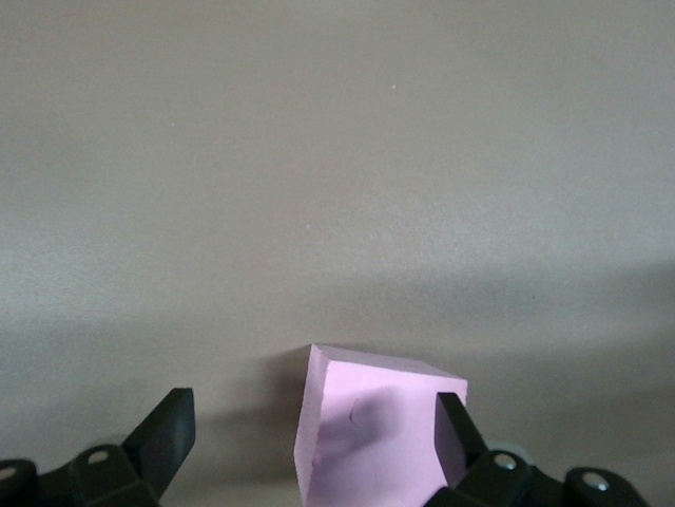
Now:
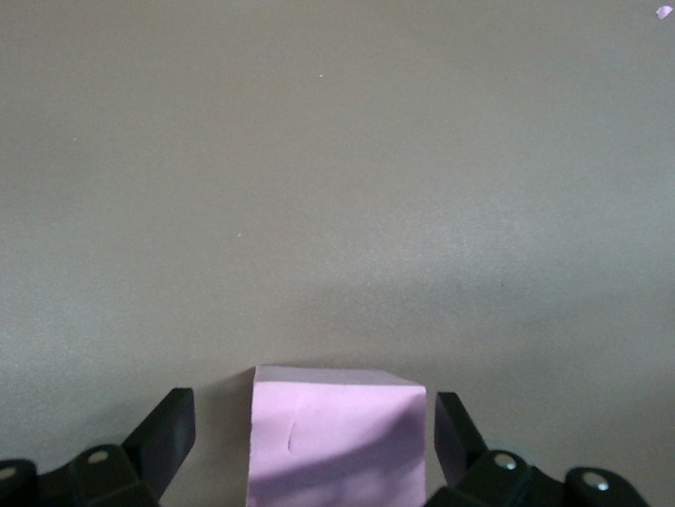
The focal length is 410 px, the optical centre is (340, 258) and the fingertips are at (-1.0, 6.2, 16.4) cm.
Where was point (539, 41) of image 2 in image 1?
[596, 72]
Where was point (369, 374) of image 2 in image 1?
[412, 363]
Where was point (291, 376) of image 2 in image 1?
[350, 357]
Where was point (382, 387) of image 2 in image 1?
[431, 376]
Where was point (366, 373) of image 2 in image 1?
[408, 362]
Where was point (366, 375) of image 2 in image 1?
[410, 364]
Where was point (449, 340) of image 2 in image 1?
[481, 341]
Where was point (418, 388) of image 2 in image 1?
[460, 380]
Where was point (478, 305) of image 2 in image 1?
[509, 313]
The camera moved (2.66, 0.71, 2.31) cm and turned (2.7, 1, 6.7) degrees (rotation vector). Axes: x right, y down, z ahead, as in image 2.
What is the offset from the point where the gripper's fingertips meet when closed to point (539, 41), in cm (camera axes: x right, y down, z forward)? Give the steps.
Same point in image 1: (596, 72)
Lens distortion: small
Corrected for the turn = (596, 72) rotated by (-2.7, -1, -6.7) degrees = (559, 69)
Parallax in y = 69 - 41 = 28 px
Pixels from centre = 69 - 258 = -189 px
Depth = (focal length * move down - pixels from centre * move ahead) / parallax = (410 * 0.71 - (-189) * 2.31) / 28 = (291.1 - (-436.59)) / 28 = 727.69 / 28 = 26.0 cm
Right of the camera ≈ 12.8 cm
Down from the camera ≈ -13.9 cm
Offset = (right, down, depth) - fingertips = (12.8, -13.9, 26.0) - (-1.0, 6.2, 16.4) = (13.8, -20.1, 9.6) cm
Between the fingers? no
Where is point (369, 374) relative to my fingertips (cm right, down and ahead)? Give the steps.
Same point in image 1: (412, 363)
Lens distortion: small
Corrected for the turn = (412, 363) rotated by (-2.7, -1, -6.7) degrees = (419, 375)
Parallax in x = 419 - 369 = 50 px
Pixels from centre = 419 - 340 = 79 px
Depth = (focal length * move right - pixels from centre * move ahead) / parallax = (410 * 2.66 - 79 * 2.31) / 50 = (1090.6 - 182.49) / 50 = 908.11 / 50 = 18.2 cm
Right of the camera = (x - centre x) * depth / focal length = (369 - 340) * 18.2 / 410 = 1.3 cm
Down from the camera = (y - centre y) * depth / focal length = (374 - 258) * 18.2 / 410 = 5.1 cm
Offset = (right, down, depth) - fingertips = (1.3, 5.1, 18.2) - (-1.0, 6.2, 16.4) = (2.3, -1.1, 1.8) cm
Between the fingers? no
